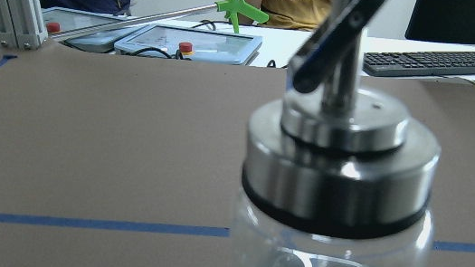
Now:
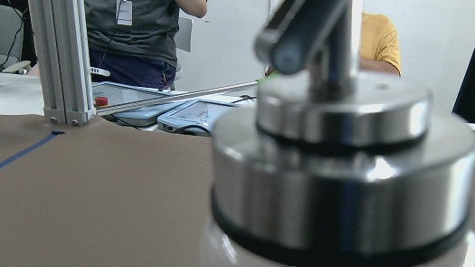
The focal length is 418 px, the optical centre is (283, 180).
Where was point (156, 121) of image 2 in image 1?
[112, 47]
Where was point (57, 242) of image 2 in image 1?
[23, 156]
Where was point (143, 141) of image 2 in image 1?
[100, 64]
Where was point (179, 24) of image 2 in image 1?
out of view
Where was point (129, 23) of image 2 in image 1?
out of view
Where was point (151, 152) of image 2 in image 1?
[109, 74]
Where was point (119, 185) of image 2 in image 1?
[79, 105]
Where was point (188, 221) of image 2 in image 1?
[150, 135]
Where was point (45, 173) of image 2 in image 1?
[3, 95]
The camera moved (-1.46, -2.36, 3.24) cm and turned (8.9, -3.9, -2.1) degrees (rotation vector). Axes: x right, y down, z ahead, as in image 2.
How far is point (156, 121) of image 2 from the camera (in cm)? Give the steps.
Same point in image 1: (112, 47)
Lens distortion: small
With the camera's turn undone = (112, 47) rotated by (-8.9, 3.9, 2.1) degrees = (153, 113)
Disparity in y = 113 - 121 = -8 px, too small to triangulate
Depth by eye ≈ 98.2 cm
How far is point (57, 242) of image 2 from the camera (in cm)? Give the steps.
Same point in image 1: (23, 156)
Lens distortion: small
With the camera's turn undone = (23, 156) rotated by (-8.9, 3.9, 2.1) degrees = (60, 212)
Disparity in y = 212 - 242 = -30 px
Pixels from centre = 212 - 180 = 32 px
Depth = (focal length · move down - pixels from centre · move ahead) / disparity = (418 · (-2.36) - 32 · 3.24) / (-30) = (-986.48 - 103.68) / (-30) = -1090.16 / (-30) = 36.3 cm
